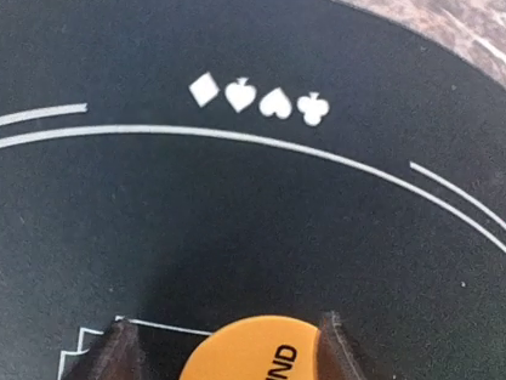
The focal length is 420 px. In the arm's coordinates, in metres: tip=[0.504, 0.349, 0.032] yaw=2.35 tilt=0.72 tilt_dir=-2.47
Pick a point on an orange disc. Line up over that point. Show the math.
Orange disc: pixel (251, 372)
Spot straight below the gripper: (224, 334)
Offset right in the picture ≈ 0.007 m
Offset up in the picture ≈ -0.011 m
Picture right, in the arm's axes = (cos(yaw), sin(yaw)) = (cos(2.35), sin(2.35)) = (-0.703, 0.711)
Picture up, in the arm's axes = (-sin(yaw), cos(yaw)) = (-0.711, -0.703)
Move = offset right × picture right + offset up × picture up = 0.007 × (-0.703, 0.711) + (-0.011) × (-0.711, -0.703) = (0.003, 0.013) m
Goal = tip + move = (0.504, 0.349) + (0.003, 0.013) = (0.507, 0.362) m
Length of the move = √(0.003² + 0.013²) = 0.013 m
Already lined up (within 0.02 m)? 0.013 < 0.02, so yes
